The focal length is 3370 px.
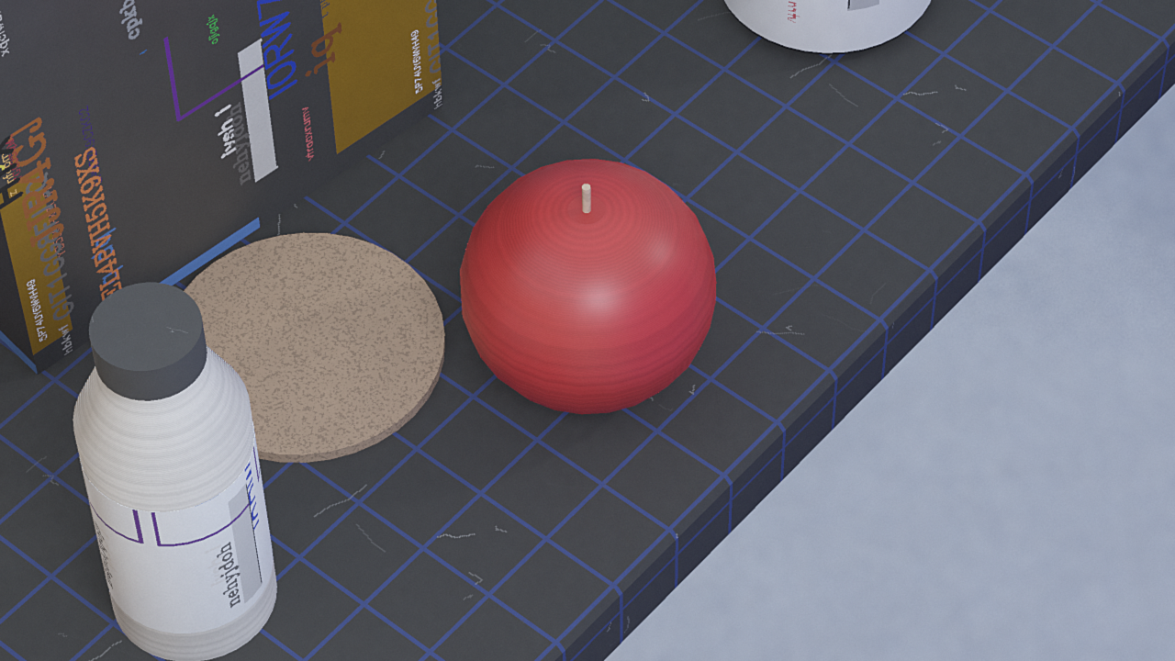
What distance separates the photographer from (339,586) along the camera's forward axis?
3.252ft

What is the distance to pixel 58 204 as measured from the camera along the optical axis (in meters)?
0.996

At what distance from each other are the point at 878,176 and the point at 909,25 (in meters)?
0.063

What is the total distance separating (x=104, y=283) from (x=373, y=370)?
87 millimetres

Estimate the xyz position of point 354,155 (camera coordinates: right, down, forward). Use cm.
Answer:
(-7.5, -5.7, 108.9)

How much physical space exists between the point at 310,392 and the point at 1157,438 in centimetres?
117.8

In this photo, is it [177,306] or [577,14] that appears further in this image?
[577,14]

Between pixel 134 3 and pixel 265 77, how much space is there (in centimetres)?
7.4

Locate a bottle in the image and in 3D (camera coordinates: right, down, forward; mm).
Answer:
(173,479), at (-111, 40, 907)

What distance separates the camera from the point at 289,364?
1.037 meters

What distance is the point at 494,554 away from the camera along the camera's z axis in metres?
0.997

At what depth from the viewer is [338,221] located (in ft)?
3.537

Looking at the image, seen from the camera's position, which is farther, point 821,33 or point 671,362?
point 821,33

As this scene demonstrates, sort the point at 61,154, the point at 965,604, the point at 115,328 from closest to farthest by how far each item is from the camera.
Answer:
the point at 115,328 → the point at 61,154 → the point at 965,604

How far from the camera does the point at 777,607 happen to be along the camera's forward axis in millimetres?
2045

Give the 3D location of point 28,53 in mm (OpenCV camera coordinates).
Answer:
(-157, -78, 946)

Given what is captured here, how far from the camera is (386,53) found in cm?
106.7

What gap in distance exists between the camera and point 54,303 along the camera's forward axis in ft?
3.360
